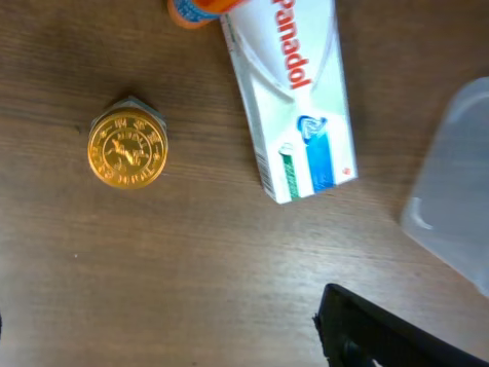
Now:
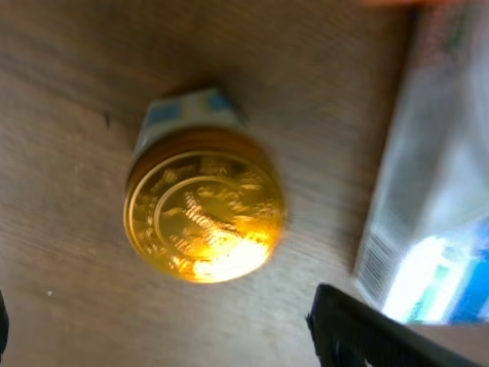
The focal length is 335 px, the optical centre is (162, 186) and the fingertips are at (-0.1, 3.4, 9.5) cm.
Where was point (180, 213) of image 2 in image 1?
[113, 151]
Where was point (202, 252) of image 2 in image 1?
[131, 169]
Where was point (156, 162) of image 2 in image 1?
[96, 130]
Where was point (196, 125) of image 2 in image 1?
[111, 109]
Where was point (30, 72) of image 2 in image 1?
[29, 115]
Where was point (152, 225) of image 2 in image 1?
[103, 161]
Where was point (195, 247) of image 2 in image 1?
[126, 167]
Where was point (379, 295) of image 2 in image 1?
[272, 189]
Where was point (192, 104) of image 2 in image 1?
[116, 104]
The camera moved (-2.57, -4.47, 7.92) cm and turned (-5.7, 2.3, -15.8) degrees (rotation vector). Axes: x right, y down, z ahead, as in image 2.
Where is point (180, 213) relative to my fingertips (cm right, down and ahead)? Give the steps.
In image 1: (113, 151)
Lens distortion: small
Corrected for the turn = (113, 151) rotated by (5.7, -2.3, 15.8) degrees = (115, 103)
Disparity in y = 103 - 213 = -110 px
Pixels from centre = 103 - 186 = -83 px
Depth = (focal length × move down - pixels from centre × move ahead) / disparity = (335 × (-4.47) - (-83) × 7.92) / (-110) = (-1497.45 - (-657.36)) / (-110) = -840.09 / (-110) = 7.6 cm
Right of the camera = (x - centre x) × depth / focal length = (180 - 162) × 7.6 / 335 = 0.4 cm
Down from the camera = (y - centre y) × depth / focal length = (213 - 186) × 7.6 / 335 = 0.6 cm
Offset = (right, down, depth) - fingertips = (0.4, 0.6, 7.6) - (-0.1, 3.4, 9.5) = (0.5, -2.8, -1.9) cm
Would the fingertips close on that exact spot? no
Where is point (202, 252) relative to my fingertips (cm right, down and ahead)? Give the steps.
In image 1: (131, 169)
Lens distortion: small
Corrected for the turn = (131, 169) rotated by (5.7, -2.3, 15.8) degrees = (128, 126)
Disparity in y = 126 - 252 = -126 px
Pixels from centre = 126 - 186 = -60 px
Depth = (focal length × move down - pixels from centre × move ahead) / disparity = (335 × (-4.47) - (-60) × 7.92) / (-126) = (-1497.45 - (-475.2)) / (-126) = -1022.25 / (-126) = 8.1 cm
Right of the camera = (x - centre x) × depth / focal length = (202 - 162) × 8.1 / 335 = 1.0 cm
Down from the camera = (y - centre y) × depth / focal length = (252 - 186) × 8.1 / 335 = 1.6 cm
Offset = (right, down, depth) - fingertips = (1.0, 1.6, 8.1) - (-0.1, 3.4, 9.5) = (1.1, -1.8, -1.4) cm
Would the fingertips close on that exact spot? no
